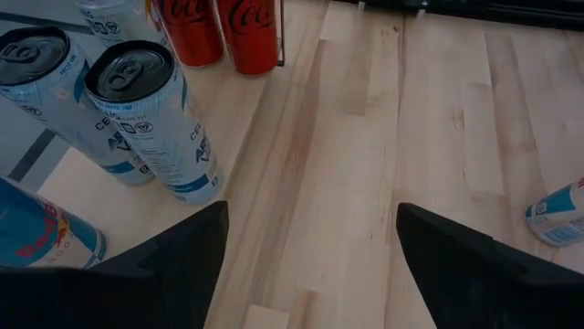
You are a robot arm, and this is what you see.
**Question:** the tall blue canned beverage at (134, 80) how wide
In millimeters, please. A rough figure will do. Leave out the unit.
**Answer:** 53

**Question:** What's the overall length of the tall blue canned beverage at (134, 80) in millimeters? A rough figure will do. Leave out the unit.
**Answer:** 152

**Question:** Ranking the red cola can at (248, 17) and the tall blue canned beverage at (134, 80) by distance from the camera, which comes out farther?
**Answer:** red cola can

